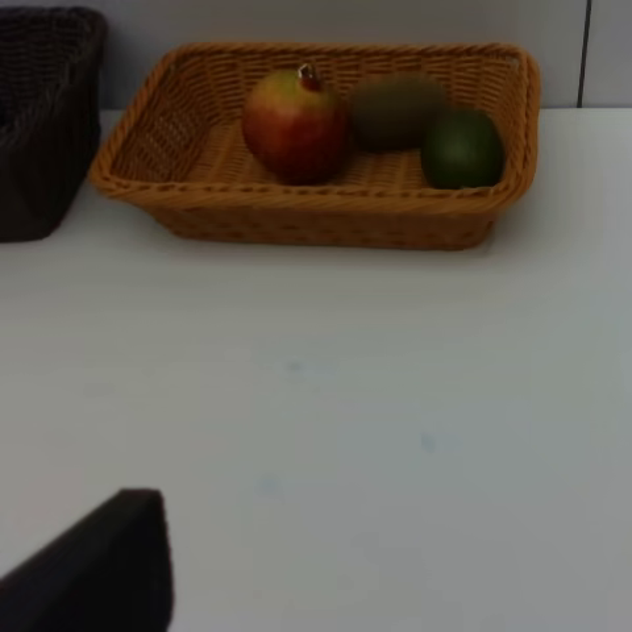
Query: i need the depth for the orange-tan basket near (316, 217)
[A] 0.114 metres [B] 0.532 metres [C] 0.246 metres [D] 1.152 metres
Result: [B]
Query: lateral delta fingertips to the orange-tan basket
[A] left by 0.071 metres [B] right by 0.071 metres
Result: [A]
